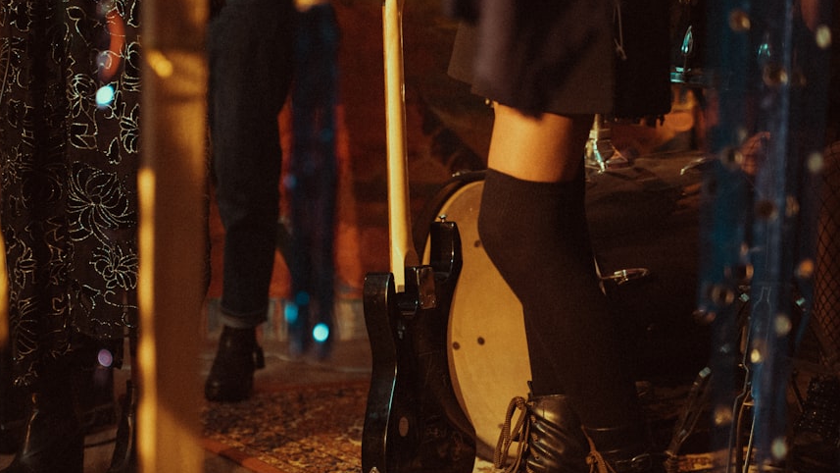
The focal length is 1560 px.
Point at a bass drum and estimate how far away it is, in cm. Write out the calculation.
Position in the image: (628, 270)
Edge pixels: (449, 352), (699, 229)
Apparent size = √((699 − 449)² + (352 − 229)²) = 279 px
Real size ≈ 50.5 cm
Distance from the camera = focal length × real size ÷ apparent size = 1560 × 50.5 ÷ 279 = 282.4 cm
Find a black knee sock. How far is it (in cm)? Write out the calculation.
Position in the image: (558, 291)
Edge pixels: (509, 176), (611, 425)
Apparent size = √((611 − 509)² + (425 − 176)²) = 269 px
Real size ≈ 35.9 cm
Distance from the camera = focal length × real size ÷ apparent size = 1560 × 35.9 ÷ 269 = 208.2 cm
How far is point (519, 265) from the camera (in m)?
2.099
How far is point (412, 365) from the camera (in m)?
2.484
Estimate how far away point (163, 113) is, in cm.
130.7
